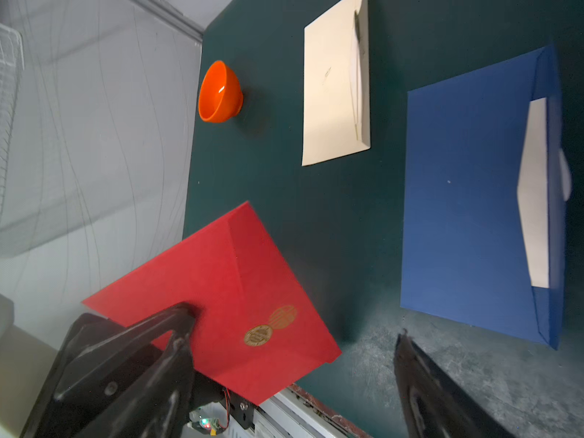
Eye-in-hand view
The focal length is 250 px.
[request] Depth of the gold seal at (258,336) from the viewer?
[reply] 22.3 cm
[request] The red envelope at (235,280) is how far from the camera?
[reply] 18.2 cm
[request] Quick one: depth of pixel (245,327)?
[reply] 21.1 cm
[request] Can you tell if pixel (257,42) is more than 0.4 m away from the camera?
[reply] yes
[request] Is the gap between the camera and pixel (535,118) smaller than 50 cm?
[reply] yes
